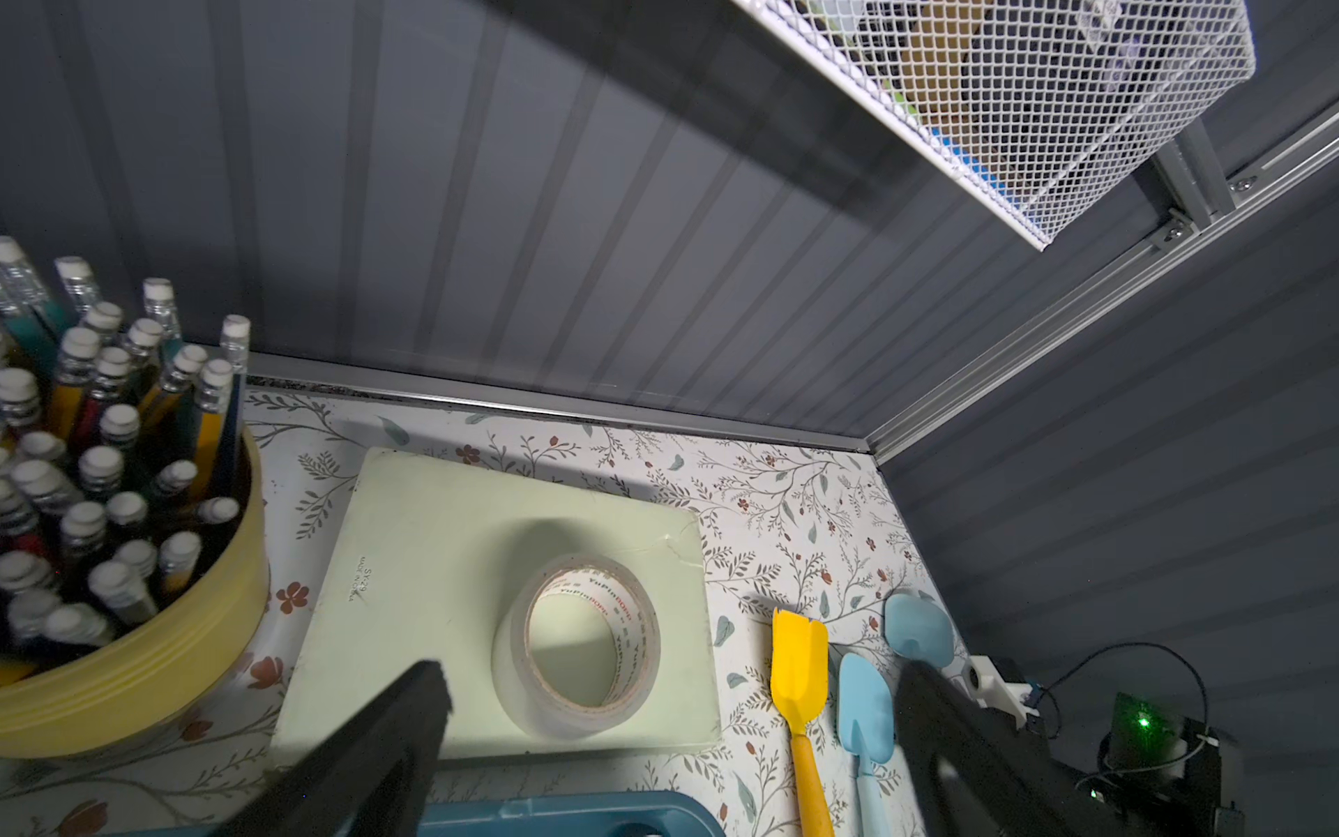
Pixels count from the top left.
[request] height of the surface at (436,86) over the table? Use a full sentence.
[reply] Relative to the table, the height of the surface at (436,86) is 22.4 cm.
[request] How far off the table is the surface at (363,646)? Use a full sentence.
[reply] Relative to the table, the height of the surface at (363,646) is 4.1 cm.
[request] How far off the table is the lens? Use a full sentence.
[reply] The camera is 36.8 cm above the table.
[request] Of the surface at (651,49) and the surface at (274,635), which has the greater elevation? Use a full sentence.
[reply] Of the surface at (651,49) and the surface at (274,635), the surface at (651,49) is higher.
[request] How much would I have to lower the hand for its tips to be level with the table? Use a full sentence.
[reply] To bring its tips level with the table, the hand must descend 27.7 cm.
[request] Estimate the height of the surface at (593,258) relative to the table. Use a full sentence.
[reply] The surface at (593,258) is 15.0 cm above the table.
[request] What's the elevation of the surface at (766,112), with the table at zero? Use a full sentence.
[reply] Relative to the table, the height of the surface at (766,112) is 29.8 cm.
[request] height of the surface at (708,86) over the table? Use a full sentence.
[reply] The surface at (708,86) is 29.3 cm above the table.
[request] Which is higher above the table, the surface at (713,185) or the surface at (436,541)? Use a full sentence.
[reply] Of the surface at (713,185) and the surface at (436,541), the surface at (713,185) is higher.
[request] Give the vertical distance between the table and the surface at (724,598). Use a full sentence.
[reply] Measured up from the table, the surface at (724,598) is at 0.0 cm.
